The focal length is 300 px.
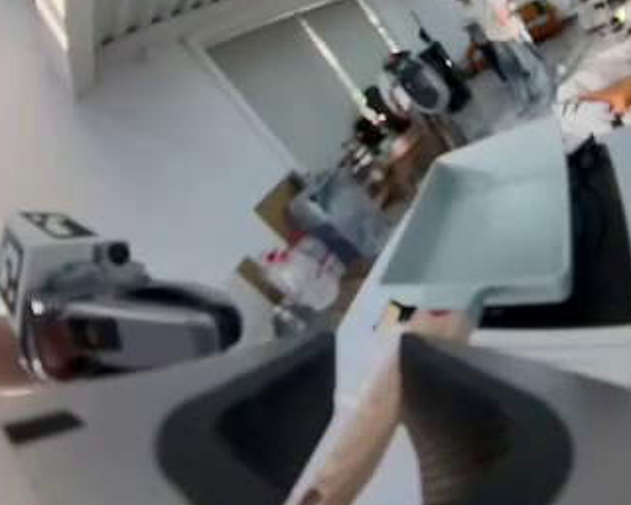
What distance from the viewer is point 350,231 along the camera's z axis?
100.79 inches

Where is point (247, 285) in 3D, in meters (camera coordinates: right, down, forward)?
(-0.546, 0.267, 2.438)

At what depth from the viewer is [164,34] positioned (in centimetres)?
219.0

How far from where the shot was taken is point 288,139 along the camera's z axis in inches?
120.45

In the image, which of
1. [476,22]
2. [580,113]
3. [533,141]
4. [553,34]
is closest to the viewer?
[533,141]

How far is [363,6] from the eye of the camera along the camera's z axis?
12.743 ft

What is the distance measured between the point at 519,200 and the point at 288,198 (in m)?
2.712

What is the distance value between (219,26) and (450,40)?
3.721 metres

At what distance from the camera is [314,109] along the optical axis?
3296 millimetres

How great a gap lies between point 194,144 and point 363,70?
2.905 metres

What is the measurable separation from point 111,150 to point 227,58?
5.073 ft

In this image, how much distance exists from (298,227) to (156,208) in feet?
4.118

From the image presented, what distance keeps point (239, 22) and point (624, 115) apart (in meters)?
3.511

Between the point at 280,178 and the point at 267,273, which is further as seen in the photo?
the point at 280,178

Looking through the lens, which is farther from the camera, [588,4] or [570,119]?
[588,4]

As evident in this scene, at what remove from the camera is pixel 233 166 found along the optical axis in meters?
2.626

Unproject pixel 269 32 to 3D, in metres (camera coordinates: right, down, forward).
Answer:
(-0.660, -2.614, 3.000)

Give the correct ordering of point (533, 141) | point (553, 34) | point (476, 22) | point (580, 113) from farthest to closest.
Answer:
point (553, 34)
point (476, 22)
point (580, 113)
point (533, 141)

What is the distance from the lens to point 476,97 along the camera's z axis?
335.0 cm

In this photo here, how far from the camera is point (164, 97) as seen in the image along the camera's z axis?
2.285 metres

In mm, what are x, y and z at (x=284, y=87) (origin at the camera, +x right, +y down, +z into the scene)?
(-403, -1866, 3087)

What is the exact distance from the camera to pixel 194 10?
2.316 meters

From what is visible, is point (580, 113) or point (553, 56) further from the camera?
point (553, 56)
